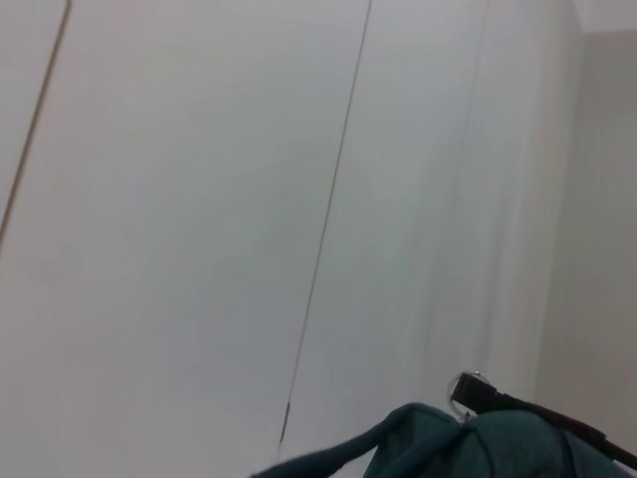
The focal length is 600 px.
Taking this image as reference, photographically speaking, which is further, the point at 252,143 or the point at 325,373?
the point at 325,373

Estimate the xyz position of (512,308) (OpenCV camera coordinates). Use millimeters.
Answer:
(430, 143, 1311)

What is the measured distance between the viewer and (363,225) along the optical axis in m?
0.79

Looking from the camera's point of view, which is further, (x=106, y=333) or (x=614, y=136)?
(x=614, y=136)

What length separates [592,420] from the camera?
4.751 ft

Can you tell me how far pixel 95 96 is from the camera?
46.0 centimetres

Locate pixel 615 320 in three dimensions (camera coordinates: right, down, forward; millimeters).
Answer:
(728, 189, 1468)

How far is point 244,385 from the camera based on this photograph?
0.62 meters

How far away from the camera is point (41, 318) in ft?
1.44

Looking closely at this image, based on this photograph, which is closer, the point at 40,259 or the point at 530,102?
the point at 40,259

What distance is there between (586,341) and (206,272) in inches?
48.09

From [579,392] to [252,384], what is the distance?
3.675ft

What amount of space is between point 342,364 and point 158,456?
0.29 m

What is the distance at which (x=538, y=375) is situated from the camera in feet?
5.04

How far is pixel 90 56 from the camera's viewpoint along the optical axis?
45.5 centimetres

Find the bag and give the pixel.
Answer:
(488, 451)

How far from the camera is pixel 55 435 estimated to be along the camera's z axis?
17.98 inches

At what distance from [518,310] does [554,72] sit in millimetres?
560
